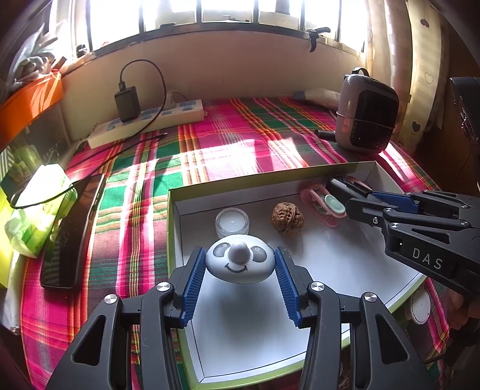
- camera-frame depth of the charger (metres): 0.290
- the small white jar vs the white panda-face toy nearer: white panda-face toy
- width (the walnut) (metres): 0.027
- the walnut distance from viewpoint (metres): 0.143
